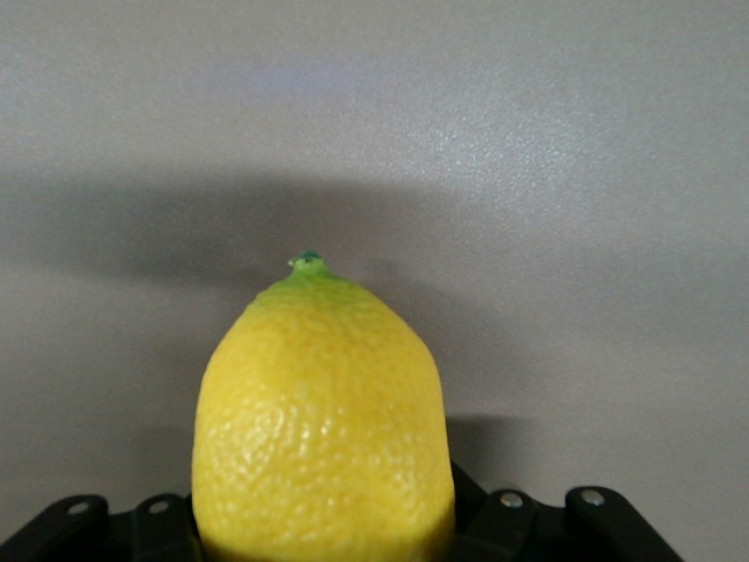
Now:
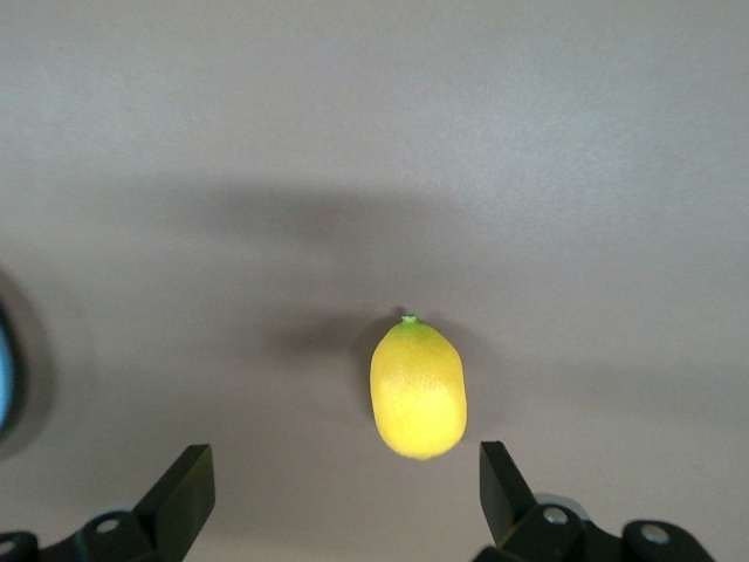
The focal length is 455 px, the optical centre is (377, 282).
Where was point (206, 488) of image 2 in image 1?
on the gripper
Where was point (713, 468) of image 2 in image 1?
out of view
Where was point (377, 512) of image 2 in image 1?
out of view
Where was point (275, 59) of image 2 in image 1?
out of view
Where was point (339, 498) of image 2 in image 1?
out of view
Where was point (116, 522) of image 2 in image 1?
on the gripper
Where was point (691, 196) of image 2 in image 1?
out of view
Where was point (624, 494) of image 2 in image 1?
out of view
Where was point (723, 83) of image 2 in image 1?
out of view
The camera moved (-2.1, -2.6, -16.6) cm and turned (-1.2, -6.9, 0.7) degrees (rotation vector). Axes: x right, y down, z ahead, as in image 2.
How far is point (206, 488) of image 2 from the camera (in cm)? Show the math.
In image 1: it moves with the camera, so can't triangulate
Estimated depth ≈ 14.3 cm
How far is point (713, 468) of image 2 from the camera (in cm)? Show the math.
In image 1: out of view, so can't triangulate
Estimated depth ≈ 30.4 cm
